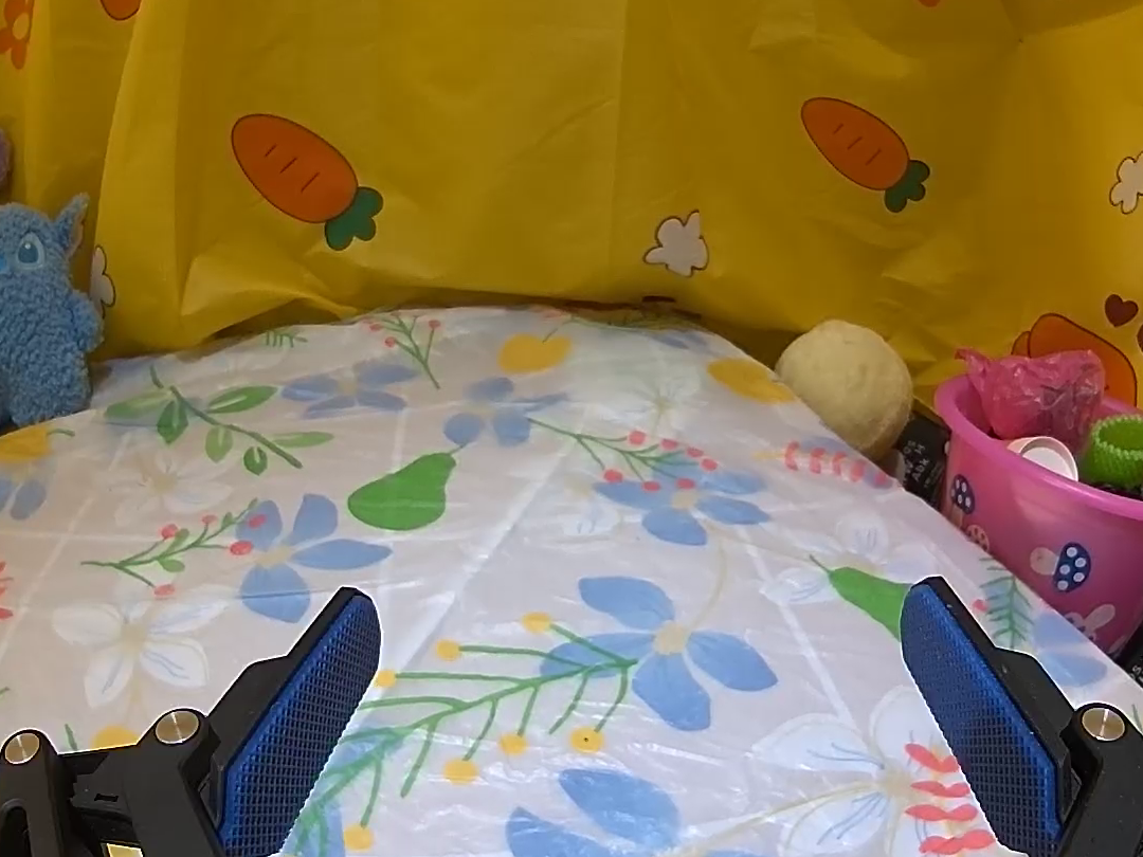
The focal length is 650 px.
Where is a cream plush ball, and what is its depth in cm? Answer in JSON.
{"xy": [846, 372], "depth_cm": 57.8}
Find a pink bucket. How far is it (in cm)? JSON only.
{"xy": [1099, 553], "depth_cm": 30.6}
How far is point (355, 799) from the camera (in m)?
0.189
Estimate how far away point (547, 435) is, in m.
0.446
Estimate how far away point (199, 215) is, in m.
0.434
